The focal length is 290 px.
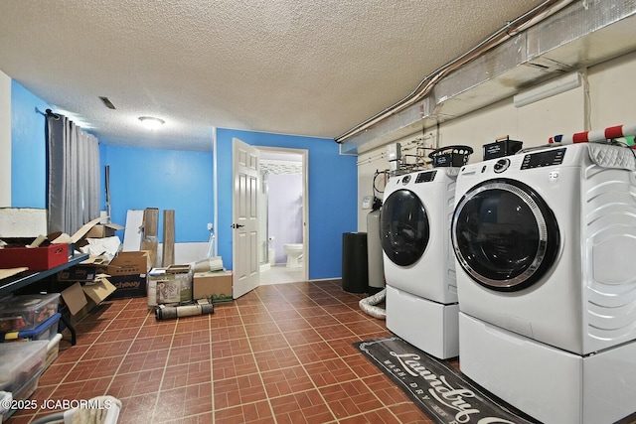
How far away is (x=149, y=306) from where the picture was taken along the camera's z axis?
3.15 m

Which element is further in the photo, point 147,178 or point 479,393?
point 147,178

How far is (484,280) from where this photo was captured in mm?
1558

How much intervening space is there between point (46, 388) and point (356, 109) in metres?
3.44

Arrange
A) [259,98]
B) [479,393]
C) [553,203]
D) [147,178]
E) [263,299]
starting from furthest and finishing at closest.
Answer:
[147,178]
[263,299]
[259,98]
[479,393]
[553,203]

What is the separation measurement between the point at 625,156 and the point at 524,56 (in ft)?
2.64

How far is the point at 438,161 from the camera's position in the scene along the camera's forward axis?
2.21 metres

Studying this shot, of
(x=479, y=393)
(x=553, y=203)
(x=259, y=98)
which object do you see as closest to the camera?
(x=553, y=203)

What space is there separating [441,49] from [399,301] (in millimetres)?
1943

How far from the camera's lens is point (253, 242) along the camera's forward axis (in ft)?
13.4

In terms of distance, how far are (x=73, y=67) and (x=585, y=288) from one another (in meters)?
3.67

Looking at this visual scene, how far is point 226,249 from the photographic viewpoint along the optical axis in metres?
4.00

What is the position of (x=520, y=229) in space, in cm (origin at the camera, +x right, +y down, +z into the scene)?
(99, 9, 140)

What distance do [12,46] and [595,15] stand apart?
359 cm

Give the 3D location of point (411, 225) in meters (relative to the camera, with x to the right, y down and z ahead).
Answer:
(0.71, 0.11, 2.16)

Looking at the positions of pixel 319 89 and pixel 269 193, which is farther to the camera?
pixel 269 193

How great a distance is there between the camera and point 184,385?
1760 millimetres

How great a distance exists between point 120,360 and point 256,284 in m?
2.12

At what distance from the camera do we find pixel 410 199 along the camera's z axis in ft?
7.17

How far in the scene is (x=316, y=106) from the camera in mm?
3193

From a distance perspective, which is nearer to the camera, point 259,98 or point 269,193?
point 259,98

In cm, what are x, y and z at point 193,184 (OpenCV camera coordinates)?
(-252, -56, 576)

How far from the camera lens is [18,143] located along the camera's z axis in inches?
105
